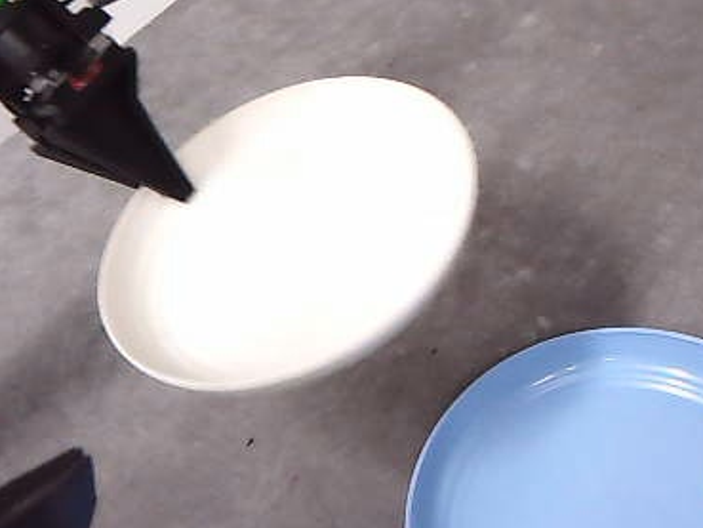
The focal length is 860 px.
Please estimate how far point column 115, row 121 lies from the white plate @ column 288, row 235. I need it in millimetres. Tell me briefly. That's roughly 98 mm.
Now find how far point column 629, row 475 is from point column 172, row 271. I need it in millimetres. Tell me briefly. ~249 mm
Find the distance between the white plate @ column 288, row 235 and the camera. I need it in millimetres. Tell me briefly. Estimated at 435 mm.
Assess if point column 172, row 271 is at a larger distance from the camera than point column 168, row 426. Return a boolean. False
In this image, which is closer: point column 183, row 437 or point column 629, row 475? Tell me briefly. Point column 629, row 475 sits closer.
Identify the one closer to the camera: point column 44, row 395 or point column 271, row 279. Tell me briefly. Going with point column 271, row 279.
